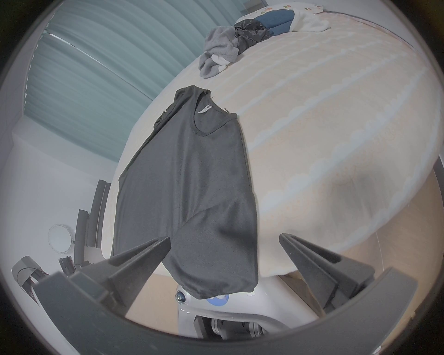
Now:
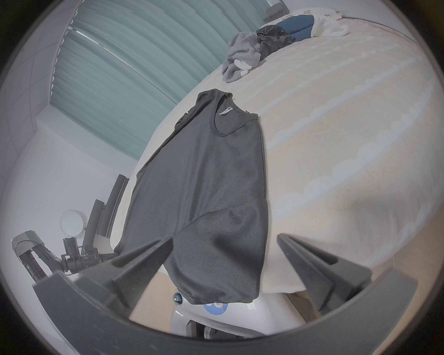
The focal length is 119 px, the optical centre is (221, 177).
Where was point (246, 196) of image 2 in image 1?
[234, 195]
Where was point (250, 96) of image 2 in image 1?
[230, 94]
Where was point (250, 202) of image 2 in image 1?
[239, 200]
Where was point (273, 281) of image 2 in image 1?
[268, 265]
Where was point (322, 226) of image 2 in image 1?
[302, 216]
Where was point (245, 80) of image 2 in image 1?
[223, 76]
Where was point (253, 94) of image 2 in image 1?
[233, 92]
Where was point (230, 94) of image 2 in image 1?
[208, 91]
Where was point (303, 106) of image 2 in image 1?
[282, 106]
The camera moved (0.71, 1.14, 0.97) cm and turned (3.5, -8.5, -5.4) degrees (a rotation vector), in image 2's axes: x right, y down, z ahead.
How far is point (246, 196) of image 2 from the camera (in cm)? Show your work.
Match in image 1: (234, 195)
Lens distortion: small
Corrected for the turn = (234, 195) rotated by (-3.5, 8.5, 5.4) degrees = (250, 205)
Shift in y = 205 − 196 = 9 px, too small to triangulate
Depth by eye ≈ 12.3 cm
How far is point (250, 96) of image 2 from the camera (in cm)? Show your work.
Match in image 1: (230, 94)
Lens distortion: too large to triangulate
Depth by eye ≈ 22.2 cm
